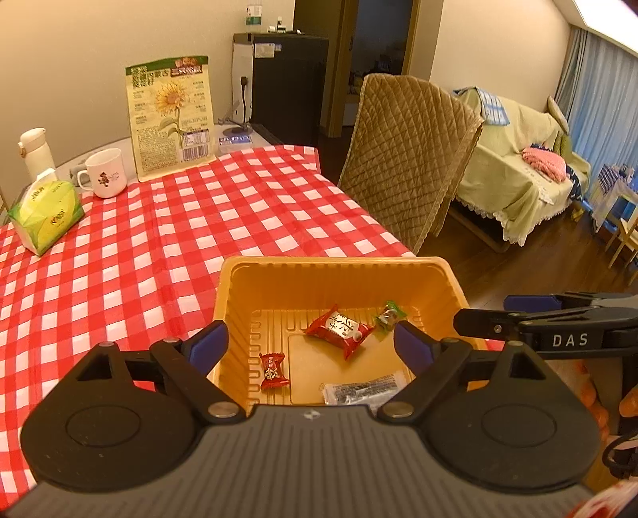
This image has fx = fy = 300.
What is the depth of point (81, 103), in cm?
83.0
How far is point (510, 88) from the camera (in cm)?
200.1
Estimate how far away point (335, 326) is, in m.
0.32
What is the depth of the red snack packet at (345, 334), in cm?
33.7
